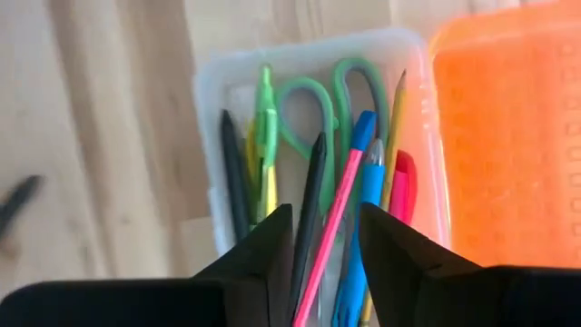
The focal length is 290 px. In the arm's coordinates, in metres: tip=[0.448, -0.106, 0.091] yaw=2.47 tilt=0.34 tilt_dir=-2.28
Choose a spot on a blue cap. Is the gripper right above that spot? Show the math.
Blue cap: pixel (364, 128)
Spot straight below the gripper: (310, 191)
Error right in the image ≈ 0.033 m
Error up in the image ≈ 0.039 m
Image right, in the arm's axes = (cos(yaw), sin(yaw)) = (cos(2.47), sin(2.47)) = (-0.783, 0.622)
Image up, in the arm's axes = (-sin(yaw), cos(yaw)) = (-0.622, -0.783)
Move = error right × image right + error up × image up = 0.033 × (-0.783, 0.622) + 0.039 × (-0.622, -0.783) = (-0.050, -0.010) m
Goal = tip + move = (0.448, -0.106) + (-0.050, -0.010) = (0.398, -0.116) m
Length of the move = √((-0.050)² + (-0.010)²) = 0.051 m
Lined up (within 0.02 m)? 0.051 ≥ 0.02, so no
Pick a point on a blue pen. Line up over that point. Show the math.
Blue pen: pixel (354, 284)
Spot straight below the gripper: (310, 191)
Error right in the image ≈ 0.029 m
Error up in the image ≈ -0.062 m
Image right, in the arm's axes = (cos(yaw), sin(yaw)) = (cos(2.47), sin(2.47)) = (-0.783, 0.622)
Image up, in the arm's axes = (-sin(yaw), cos(yaw)) = (-0.622, -0.783)
Move = error right × image right + error up × image up = 0.029 × (-0.783, 0.622) + (-0.062) × (-0.622, -0.783) = (0.016, 0.067) m
Goal = tip + move = (0.448, -0.106) + (0.016, 0.067) = (0.464, -0.039) m
Length of the move = √(0.016² + 0.067²) = 0.069 m
Lined up to begin with (within 0.02 m)? 0.069 ≥ 0.02, so no
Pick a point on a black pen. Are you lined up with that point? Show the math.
Black pen: pixel (229, 133)
Spot straight below the gripper: (310, 191)
Error right in the image ≈ -0.050 m
Error up in the image ≈ 0.036 m
Image right, in the arm's axes = (cos(yaw), sin(yaw)) = (cos(2.47), sin(2.47)) = (-0.783, 0.622)
Image up, in the arm's axes = (-sin(yaw), cos(yaw)) = (-0.622, -0.783)
Move = error right × image right + error up × image up = -0.050 × (-0.783, 0.622) + 0.036 × (-0.622, -0.783) = (0.017, -0.059) m
Goal = tip + move = (0.448, -0.106) + (0.017, -0.059) = (0.465, -0.165) m
Length of the move = √(0.017² + (-0.059)²) = 0.061 m
Lined up (within 0.02 m)? 0.061 ≥ 0.02, so no
